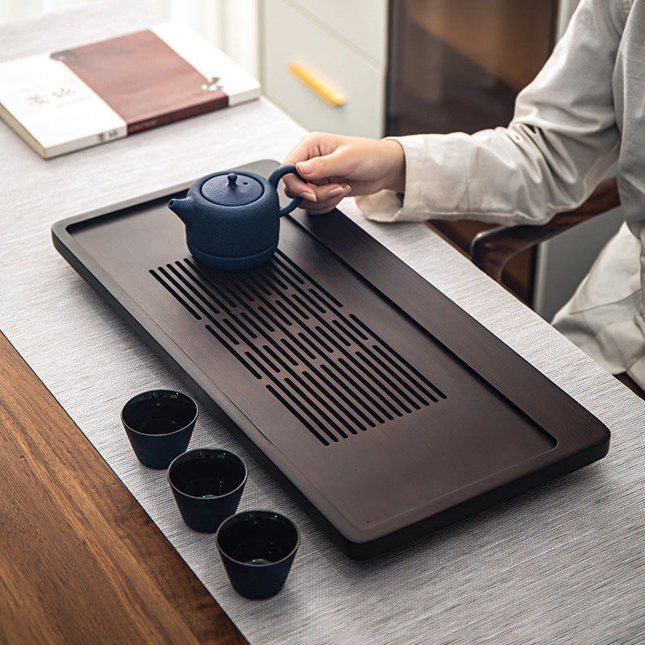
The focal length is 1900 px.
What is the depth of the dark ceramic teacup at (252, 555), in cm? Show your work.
Edge pixels: (257, 510), (257, 600)
True size ≈ 7.6 cm
Size in pixels = 600 - 510 = 90 px
Distance = focal length · true size / size in pixels = 1900 · 7.6 / 90 = 160.4 cm
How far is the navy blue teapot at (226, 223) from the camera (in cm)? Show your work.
Edge pixels: (168, 202), (301, 202)
True size ≈ 13.1 cm
Size in pixels = 301 - 168 = 133 px
Distance = focal length · true size / size in pixels = 1900 · 13.1 / 133 = 187.1 cm
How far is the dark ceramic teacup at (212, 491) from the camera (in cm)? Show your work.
Edge pixels: (207, 448), (207, 533)
True size ≈ 7.5 cm
Size in pixels = 533 - 448 = 85 px
Distance = focal length · true size / size in pixels = 1900 · 7.5 / 85 = 167.6 cm
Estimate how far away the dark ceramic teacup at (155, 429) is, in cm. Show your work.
Edge pixels: (159, 389), (159, 469)
True size ≈ 7.2 cm
Size in pixels = 469 - 389 = 80 px
Distance = focal length · true size / size in pixels = 1900 · 7.2 / 80 = 171.0 cm
